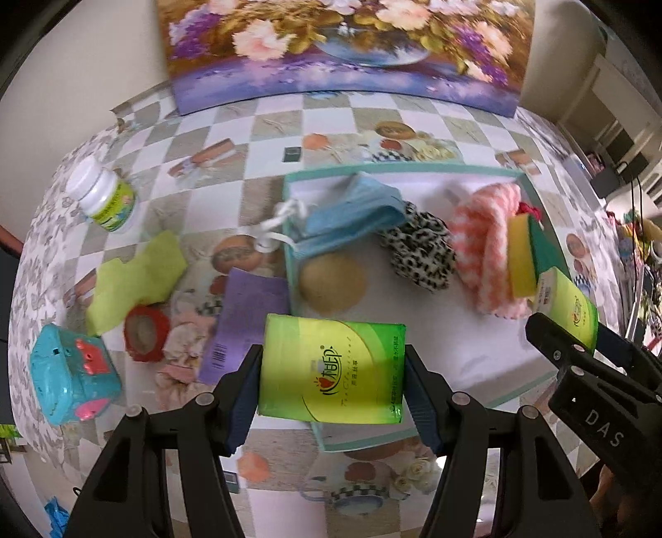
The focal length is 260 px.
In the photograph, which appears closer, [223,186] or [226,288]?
[226,288]

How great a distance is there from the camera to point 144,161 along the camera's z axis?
0.894 ft

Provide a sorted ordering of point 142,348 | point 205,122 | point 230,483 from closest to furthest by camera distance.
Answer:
point 230,483
point 142,348
point 205,122

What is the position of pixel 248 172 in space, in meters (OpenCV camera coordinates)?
(-0.091, -0.124, 0.255)

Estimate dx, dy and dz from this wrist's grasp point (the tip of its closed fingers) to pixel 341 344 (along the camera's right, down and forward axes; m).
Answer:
(0.005, -0.010, -0.029)

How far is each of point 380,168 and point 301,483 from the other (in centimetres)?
29.6

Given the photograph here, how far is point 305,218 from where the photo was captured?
0.198 meters

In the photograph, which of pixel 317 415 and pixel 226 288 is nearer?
pixel 317 415

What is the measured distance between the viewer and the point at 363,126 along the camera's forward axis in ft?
0.908

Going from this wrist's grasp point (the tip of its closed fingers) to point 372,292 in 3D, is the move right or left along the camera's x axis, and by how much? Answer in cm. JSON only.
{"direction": "right", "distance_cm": 3.6}

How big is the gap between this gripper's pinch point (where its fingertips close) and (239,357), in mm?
84

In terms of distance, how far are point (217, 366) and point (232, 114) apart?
0.339 meters

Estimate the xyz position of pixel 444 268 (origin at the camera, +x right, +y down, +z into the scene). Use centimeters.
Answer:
(9.1, -1.2, 18.7)

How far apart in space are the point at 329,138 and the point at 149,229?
0.788ft

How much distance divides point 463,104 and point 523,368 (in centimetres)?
41.0

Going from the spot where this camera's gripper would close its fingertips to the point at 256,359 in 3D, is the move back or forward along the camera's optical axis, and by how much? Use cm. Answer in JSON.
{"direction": "back", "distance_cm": 3.2}

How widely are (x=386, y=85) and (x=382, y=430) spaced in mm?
440

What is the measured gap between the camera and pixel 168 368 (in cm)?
17.4

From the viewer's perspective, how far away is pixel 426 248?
0.612 ft

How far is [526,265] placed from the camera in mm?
159

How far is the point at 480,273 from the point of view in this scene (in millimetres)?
197

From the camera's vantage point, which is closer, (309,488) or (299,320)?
(299,320)

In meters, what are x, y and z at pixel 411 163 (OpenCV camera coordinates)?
(0.081, -0.119, 0.222)

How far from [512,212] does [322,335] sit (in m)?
0.210

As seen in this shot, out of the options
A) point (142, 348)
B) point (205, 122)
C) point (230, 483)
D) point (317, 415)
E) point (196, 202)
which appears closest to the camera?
point (317, 415)

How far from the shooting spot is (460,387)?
7.38 inches

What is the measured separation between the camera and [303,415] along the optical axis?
9.3 centimetres
